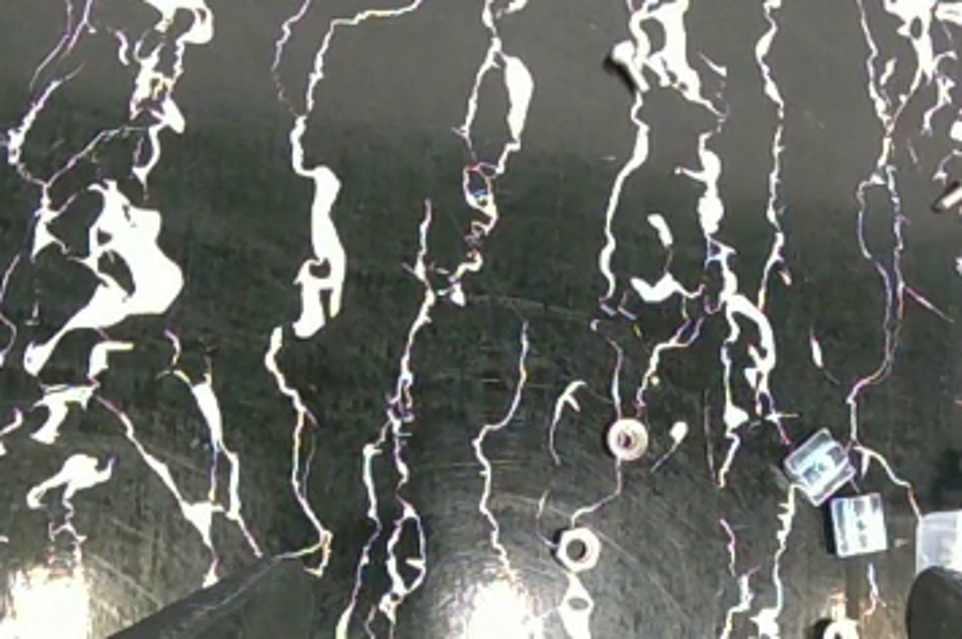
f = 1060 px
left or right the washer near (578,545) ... Left.
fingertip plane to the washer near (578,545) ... 11.4 centimetres.
